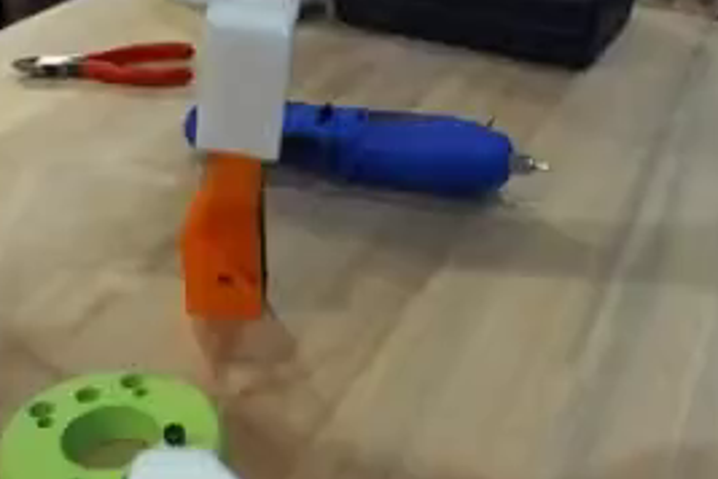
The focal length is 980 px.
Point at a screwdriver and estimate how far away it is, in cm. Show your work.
Position in the image: (399, 152)
Endpoints: (407, 191), (416, 113)
Apparent span = sqrt((416 - 407)**2 + (191 - 113)**2) = 79 px
True span ~ 4.6 cm
Distance from the camera = focal length * true span / apparent span = 980 * 4.6 / 79 = 57.1 cm
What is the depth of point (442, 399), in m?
0.448
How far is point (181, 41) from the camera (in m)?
0.807
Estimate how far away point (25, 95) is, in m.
0.707
